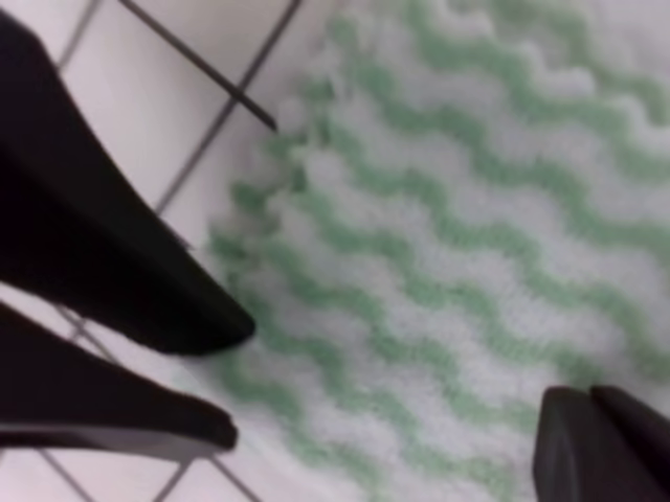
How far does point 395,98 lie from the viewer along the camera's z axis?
14.5 cm

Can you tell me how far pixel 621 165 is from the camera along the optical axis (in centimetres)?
13.2

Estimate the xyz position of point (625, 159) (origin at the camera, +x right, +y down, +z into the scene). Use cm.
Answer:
(6.2, -2.2, 13.1)

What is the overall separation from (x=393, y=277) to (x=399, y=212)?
0.015 m

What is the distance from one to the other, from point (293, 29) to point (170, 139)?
43 millimetres

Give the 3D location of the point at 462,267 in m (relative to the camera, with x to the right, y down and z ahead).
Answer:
(0.031, 0.000, 0.142)

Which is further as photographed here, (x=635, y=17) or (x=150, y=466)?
(x=150, y=466)

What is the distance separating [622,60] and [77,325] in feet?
0.504

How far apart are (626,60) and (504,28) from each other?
2.6 centimetres

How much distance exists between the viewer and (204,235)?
16.9cm

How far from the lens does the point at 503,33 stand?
13.8cm

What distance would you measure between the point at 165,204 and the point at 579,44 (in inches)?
4.24

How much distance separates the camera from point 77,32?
0.176 m

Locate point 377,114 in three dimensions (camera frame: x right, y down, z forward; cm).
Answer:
(1.2, -3.6, 14.7)

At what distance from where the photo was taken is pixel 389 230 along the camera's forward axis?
0.482 ft

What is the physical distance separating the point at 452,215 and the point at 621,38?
5.0 centimetres

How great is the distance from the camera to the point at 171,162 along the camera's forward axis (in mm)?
171

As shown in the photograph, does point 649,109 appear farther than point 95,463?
No

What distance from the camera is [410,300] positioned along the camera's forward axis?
145 mm

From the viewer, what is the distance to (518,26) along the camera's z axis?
138 mm
